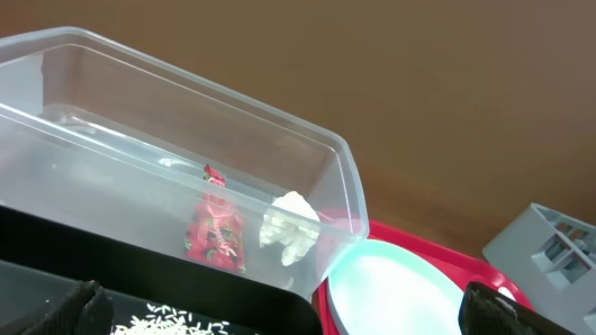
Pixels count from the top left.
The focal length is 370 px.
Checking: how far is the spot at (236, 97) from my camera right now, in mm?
Roughly 393 millimeters
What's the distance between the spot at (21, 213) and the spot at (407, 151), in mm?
Roughly 561 millimeters
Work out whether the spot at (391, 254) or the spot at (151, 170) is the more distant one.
The spot at (391, 254)
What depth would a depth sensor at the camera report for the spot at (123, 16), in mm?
Roughly 530 millimeters
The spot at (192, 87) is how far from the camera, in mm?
Roughly 388 millimeters
